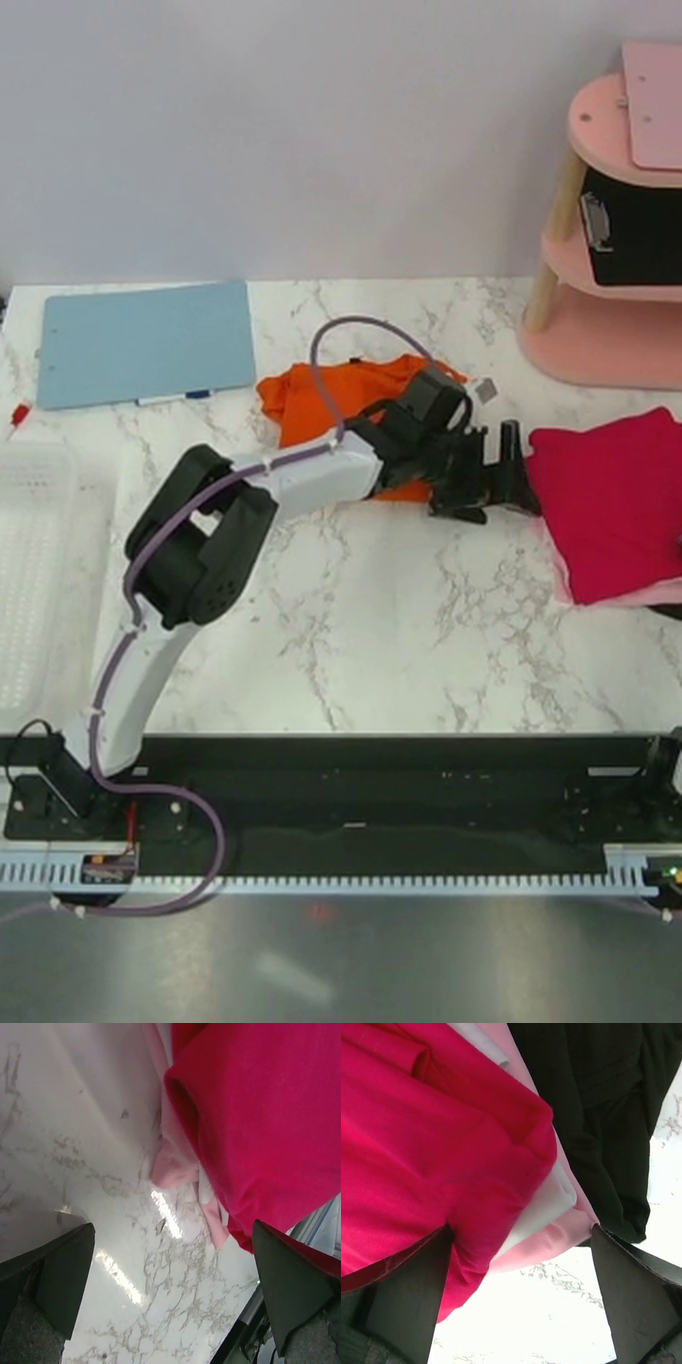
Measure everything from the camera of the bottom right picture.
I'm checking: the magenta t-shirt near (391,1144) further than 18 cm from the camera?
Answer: No
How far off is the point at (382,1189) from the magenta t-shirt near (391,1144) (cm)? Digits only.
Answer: 2.6
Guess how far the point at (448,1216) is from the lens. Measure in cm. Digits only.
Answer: 13.8
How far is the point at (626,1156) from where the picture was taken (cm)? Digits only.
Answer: 16.8
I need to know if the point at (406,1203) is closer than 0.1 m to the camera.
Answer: No
